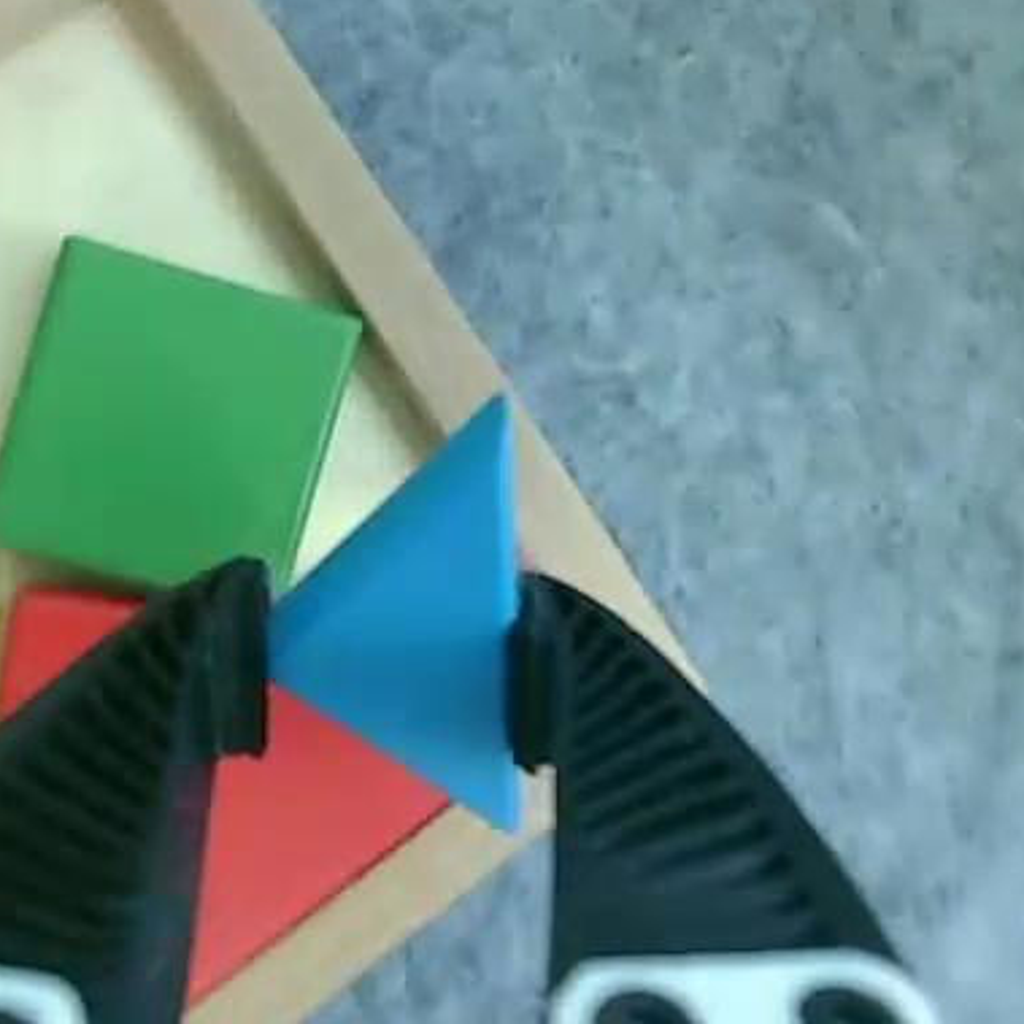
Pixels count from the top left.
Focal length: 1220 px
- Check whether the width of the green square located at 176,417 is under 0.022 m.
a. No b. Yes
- a
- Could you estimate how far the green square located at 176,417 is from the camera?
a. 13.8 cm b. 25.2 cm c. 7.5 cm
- a
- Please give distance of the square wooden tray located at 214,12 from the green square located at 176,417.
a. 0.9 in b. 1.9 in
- b
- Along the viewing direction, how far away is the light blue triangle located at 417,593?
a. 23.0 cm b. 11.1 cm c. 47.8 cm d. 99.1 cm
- b
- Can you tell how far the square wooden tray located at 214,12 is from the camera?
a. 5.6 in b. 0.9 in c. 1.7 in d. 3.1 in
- a
